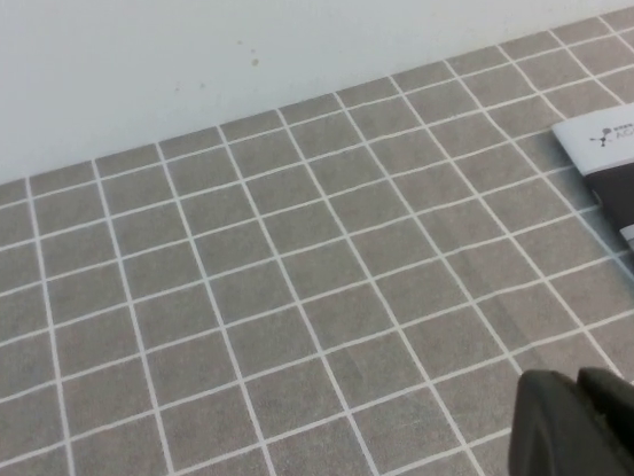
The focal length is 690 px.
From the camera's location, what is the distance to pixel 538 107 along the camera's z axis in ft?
1.88

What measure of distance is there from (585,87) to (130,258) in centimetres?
39.4

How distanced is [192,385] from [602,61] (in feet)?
1.47

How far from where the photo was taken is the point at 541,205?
49.9 cm

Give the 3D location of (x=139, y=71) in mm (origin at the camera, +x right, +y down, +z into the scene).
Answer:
(-131, -123, 512)

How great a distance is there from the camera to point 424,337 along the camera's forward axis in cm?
42.7

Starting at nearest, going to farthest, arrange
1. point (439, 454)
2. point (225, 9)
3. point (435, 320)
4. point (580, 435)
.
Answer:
point (580, 435)
point (439, 454)
point (435, 320)
point (225, 9)

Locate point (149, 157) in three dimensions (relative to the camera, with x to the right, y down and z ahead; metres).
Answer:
(-0.134, -0.064, 0.552)

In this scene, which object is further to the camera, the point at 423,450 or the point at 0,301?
the point at 0,301

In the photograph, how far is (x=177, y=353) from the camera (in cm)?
42.7

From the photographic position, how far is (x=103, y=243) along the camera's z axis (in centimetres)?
49.3

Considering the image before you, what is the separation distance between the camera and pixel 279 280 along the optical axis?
463 mm

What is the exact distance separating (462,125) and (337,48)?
0.12 m

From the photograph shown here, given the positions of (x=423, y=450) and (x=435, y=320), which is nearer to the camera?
(x=423, y=450)

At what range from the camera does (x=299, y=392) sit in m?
0.41

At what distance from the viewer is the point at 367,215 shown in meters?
0.50

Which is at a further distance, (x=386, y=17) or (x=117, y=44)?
(x=386, y=17)

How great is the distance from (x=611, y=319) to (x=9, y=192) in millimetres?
437

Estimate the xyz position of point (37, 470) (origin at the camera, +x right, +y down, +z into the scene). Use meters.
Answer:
(-0.154, 0.129, 0.379)

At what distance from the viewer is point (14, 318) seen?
0.45 metres

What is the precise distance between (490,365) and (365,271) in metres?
0.10

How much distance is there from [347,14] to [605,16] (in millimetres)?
267

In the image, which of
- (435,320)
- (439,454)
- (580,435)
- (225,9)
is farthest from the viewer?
(225,9)
